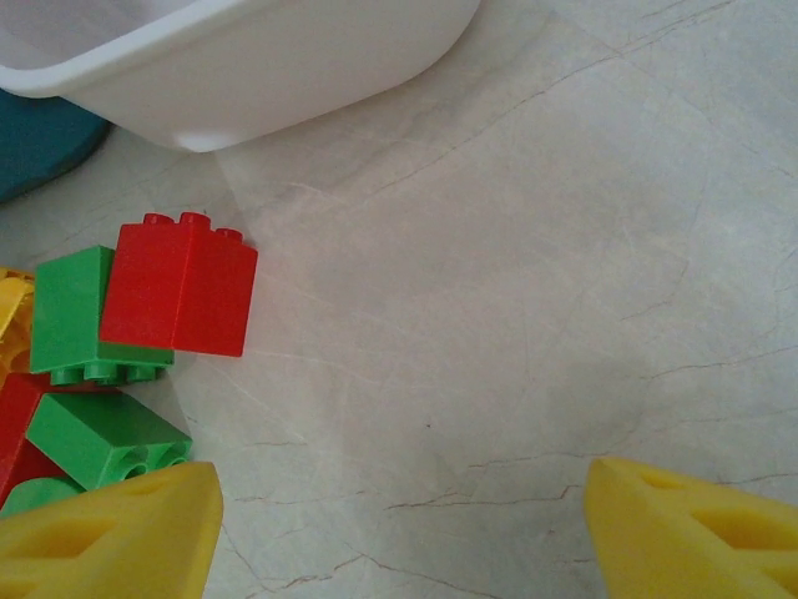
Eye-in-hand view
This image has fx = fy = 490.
Input: Would pushing the green lego seen at (67, 350) toward the gripper mean moving it rightward in the camera's view?
Output: yes
Input: If this photo were rotated 360 degrees, which side would the green lego seen at (67, 350) be on, left or right?
Output: left
Input: As the camera sees it, are both 'the gripper isn't left of the red lego seen at (181, 281)' and 'the red lego seen at (181, 281) isn't right of the gripper' true?
Output: yes
Input: Suppose someone pokes the white container seen at (201, 75) so it slides right in the picture; does it go away from the centre or toward the centre of the frame?
Output: toward the centre
